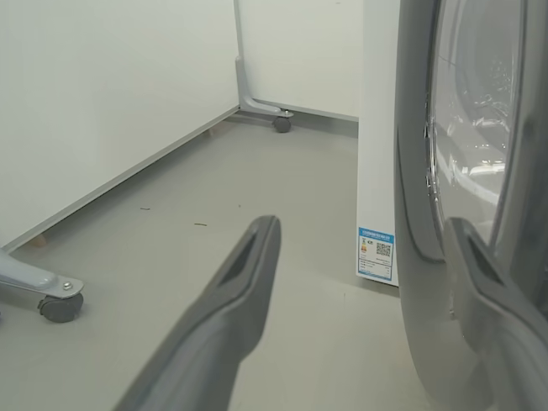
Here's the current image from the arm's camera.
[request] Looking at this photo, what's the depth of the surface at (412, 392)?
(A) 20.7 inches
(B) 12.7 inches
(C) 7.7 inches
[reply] (A) 20.7 inches
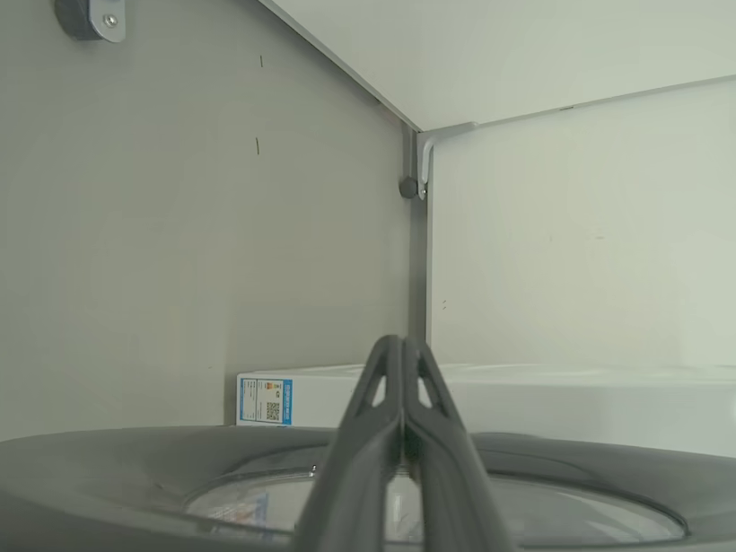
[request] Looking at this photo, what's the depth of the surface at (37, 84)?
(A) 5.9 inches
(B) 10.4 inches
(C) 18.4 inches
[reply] (C) 18.4 inches
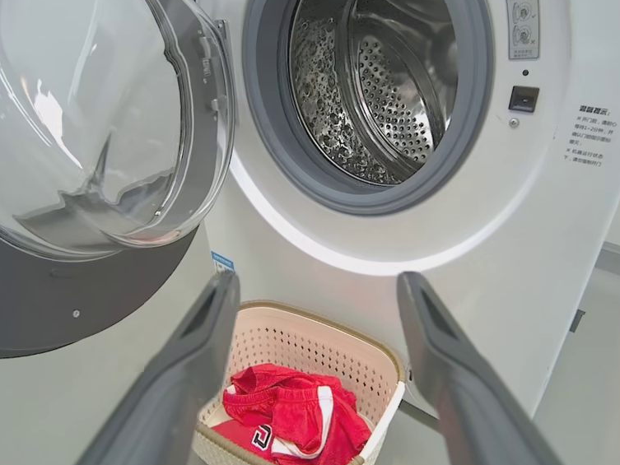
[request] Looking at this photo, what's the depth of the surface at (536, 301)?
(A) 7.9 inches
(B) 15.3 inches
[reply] (B) 15.3 inches
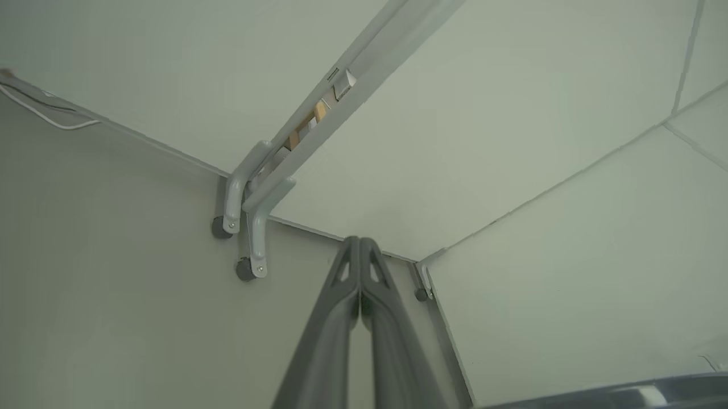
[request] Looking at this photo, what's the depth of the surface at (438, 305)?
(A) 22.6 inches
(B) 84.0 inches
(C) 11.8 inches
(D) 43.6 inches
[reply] (D) 43.6 inches
